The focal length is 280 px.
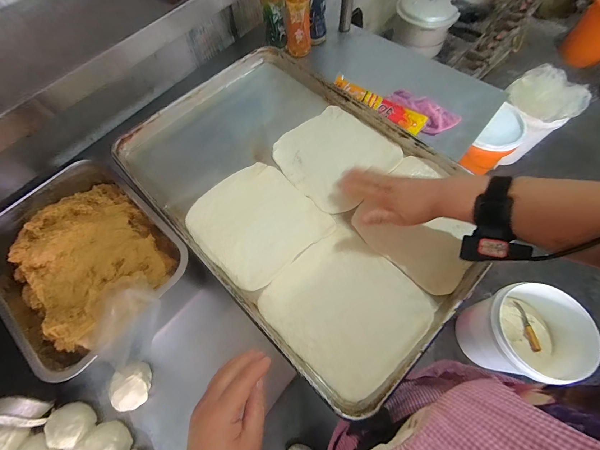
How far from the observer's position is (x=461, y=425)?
235 millimetres

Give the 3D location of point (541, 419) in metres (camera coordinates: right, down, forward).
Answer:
(0.175, 0.141, 0.203)

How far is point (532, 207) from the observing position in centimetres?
31.0

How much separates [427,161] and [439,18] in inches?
47.34

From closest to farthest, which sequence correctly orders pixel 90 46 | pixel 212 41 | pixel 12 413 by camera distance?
pixel 12 413 < pixel 90 46 < pixel 212 41

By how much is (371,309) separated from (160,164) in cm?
45.3

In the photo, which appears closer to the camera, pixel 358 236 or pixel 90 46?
pixel 358 236

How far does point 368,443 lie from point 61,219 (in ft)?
2.001

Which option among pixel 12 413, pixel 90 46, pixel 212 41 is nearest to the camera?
pixel 12 413

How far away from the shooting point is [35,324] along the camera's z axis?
1.459ft

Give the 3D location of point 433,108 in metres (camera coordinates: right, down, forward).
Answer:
(0.332, -0.289, 0.696)

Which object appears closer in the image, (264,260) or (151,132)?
(264,260)

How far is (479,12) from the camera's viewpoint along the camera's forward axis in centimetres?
149.4

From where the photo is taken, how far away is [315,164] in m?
0.503

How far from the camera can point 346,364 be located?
1.225ft

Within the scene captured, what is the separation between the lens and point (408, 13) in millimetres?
1271

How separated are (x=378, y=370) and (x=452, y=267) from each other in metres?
0.181

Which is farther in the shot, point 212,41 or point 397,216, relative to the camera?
point 212,41

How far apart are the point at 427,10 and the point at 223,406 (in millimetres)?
1648

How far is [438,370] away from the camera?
0.638 meters

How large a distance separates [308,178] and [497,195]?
0.906ft

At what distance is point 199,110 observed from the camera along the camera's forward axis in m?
0.593

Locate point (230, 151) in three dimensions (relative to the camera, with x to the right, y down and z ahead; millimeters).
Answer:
(-133, -140, 532)
